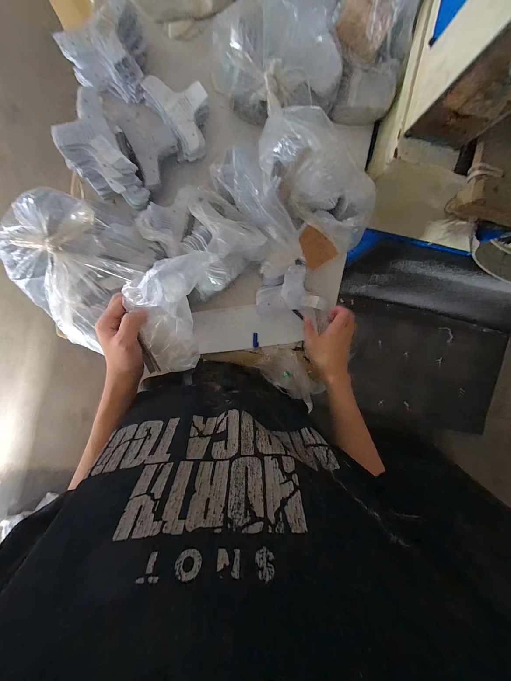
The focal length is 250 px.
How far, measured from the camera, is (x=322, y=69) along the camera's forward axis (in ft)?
1.496

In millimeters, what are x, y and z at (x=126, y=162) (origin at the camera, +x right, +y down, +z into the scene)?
(-216, -297, 420)

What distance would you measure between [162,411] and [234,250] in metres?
0.294

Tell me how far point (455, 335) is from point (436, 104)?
162.2 cm

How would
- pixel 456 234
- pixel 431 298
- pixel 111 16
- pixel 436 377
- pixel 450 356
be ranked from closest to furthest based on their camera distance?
pixel 111 16 → pixel 456 234 → pixel 431 298 → pixel 436 377 → pixel 450 356

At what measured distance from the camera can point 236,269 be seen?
0.517 meters

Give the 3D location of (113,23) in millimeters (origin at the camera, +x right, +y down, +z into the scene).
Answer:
(-238, -533, 422)

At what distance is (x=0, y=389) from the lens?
1.412 m

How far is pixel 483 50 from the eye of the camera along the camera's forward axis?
0.300 meters

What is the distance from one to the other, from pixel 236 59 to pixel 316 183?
0.268 metres

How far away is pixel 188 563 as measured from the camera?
0.598 feet

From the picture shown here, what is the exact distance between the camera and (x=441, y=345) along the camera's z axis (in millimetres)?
1455

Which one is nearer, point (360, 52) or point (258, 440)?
point (258, 440)

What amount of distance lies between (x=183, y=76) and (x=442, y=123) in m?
0.515

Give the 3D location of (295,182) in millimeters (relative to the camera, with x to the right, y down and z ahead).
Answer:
(75, -298, 473)

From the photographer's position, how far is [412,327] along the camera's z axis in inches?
57.76

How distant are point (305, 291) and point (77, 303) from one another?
42.3 centimetres

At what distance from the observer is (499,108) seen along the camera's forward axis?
0.364 m

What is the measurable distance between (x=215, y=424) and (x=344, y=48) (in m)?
0.733

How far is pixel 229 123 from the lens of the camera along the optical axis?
1.850 feet

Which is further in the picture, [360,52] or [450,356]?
[450,356]

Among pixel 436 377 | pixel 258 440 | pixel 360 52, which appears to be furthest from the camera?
pixel 436 377

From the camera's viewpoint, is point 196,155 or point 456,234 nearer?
point 196,155
